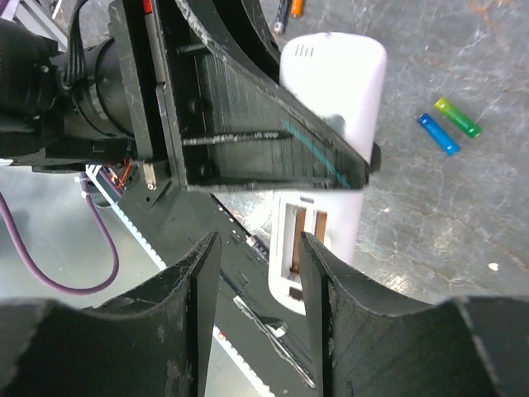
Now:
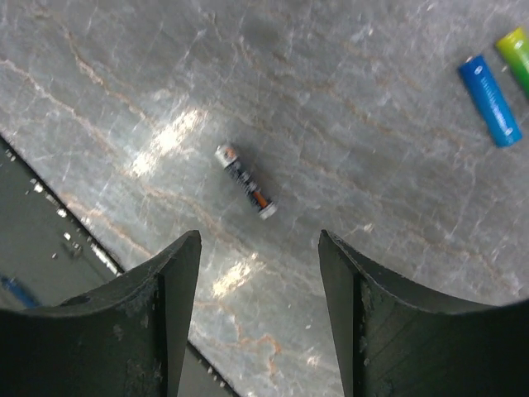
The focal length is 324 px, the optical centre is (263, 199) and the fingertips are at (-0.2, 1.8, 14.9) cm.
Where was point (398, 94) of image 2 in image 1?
[390, 138]
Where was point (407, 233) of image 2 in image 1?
[410, 210]
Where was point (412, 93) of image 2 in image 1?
[397, 137]
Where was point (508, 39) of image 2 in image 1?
[437, 104]
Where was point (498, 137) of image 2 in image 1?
[447, 151]
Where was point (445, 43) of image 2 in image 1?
[409, 110]
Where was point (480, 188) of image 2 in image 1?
[447, 180]
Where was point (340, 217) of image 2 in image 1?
[370, 206]
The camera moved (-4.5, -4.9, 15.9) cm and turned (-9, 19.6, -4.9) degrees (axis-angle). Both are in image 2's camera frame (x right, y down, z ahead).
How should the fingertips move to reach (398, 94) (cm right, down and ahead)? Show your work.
Same point in image 1: (390, 138)
Lens distortion: small
With the camera's turn undone = (390, 138) rotated by (9, -19.6, 4.9) degrees = (282, 96)
Parallax in x = 282 - 398 = -116 px
Pixels from centre = 282 - 263 = 19 px
Depth = (focal length · move right - pixels from centre · move ahead) / parallax = (324 · (-4.5) - 19 · 15.9) / (-116) = (-1458 - 302.1) / (-116) = -1760.1 / (-116) = 15.2 cm
Right of the camera = (x - centre x) · depth / focal length = (398 - 263) · 15.2 / 324 = 6.3 cm
Down from the camera = (y - centre y) · depth / focal length = (94 - 199) · 15.2 / 324 = -4.9 cm
From the fingertips = (right, down, depth) - fingertips = (6.3, -4.9, 15.2) - (-0.2, 1.8, 14.9) = (6.5, -6.7, 0.3) cm
Would closing now pinch that exact spot? no
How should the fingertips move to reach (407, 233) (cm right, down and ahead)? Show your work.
Same point in image 1: (410, 210)
Lens distortion: small
With the camera's turn undone = (410, 210) rotated by (9, -19.6, 4.9) degrees = (291, 167)
Parallax in x = 291 - 407 = -116 px
Pixels from centre = 291 - 263 = 28 px
Depth = (focal length · move right - pixels from centre · move ahead) / parallax = (324 · (-4.5) - 28 · 15.9) / (-116) = (-1458 - 445.2) / (-116) = -1903.2 / (-116) = 16.4 cm
Right of the camera = (x - centre x) · depth / focal length = (407 - 263) · 16.4 / 324 = 7.3 cm
Down from the camera = (y - centre y) · depth / focal length = (233 - 199) · 16.4 / 324 = 1.7 cm
From the fingertips = (right, down, depth) - fingertips = (7.3, 1.7, 16.4) - (-0.2, 1.8, 14.9) = (7.5, -0.1, 1.5) cm
Would closing now pinch that exact spot? no
